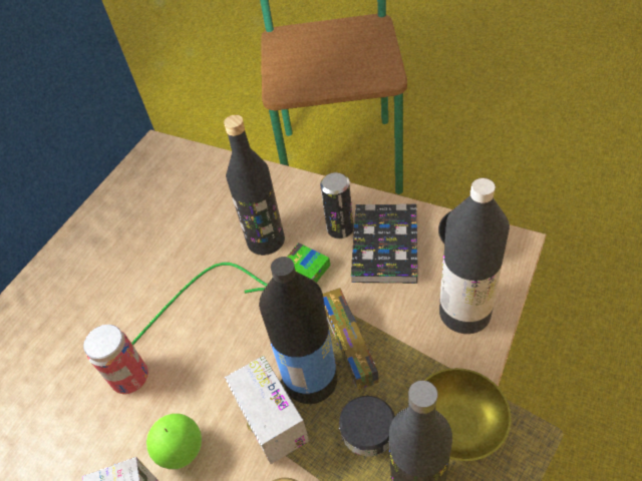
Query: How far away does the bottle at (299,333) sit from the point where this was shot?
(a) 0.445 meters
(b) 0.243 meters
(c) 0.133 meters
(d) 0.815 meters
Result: d
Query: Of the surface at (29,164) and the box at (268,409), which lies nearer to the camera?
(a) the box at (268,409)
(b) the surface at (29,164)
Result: a
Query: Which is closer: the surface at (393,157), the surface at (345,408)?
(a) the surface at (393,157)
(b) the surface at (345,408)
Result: b
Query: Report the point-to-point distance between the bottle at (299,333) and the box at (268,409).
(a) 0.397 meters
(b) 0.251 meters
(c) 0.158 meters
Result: c
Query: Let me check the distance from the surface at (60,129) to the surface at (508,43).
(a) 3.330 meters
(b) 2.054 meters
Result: b
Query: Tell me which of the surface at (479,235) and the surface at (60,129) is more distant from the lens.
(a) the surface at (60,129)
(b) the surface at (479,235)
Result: a
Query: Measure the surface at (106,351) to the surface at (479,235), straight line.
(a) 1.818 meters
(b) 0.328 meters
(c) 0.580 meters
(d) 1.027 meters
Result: c
